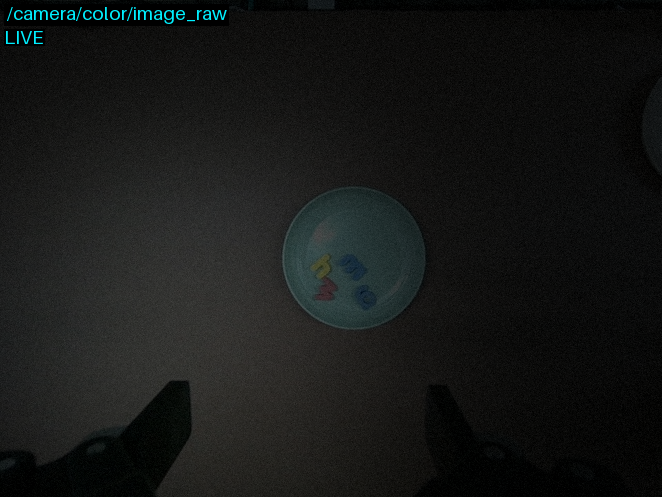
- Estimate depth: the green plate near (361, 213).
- 58 cm
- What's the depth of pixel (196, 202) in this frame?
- 60 cm
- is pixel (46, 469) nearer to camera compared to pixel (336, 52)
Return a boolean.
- True
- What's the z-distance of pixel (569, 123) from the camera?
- 56 cm
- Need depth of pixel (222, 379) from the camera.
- 60 cm
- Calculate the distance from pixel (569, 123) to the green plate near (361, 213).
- 32 cm
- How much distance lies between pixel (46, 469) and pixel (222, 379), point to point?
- 52 cm
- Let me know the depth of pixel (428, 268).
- 58 cm
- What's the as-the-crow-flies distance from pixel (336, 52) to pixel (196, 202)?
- 30 cm
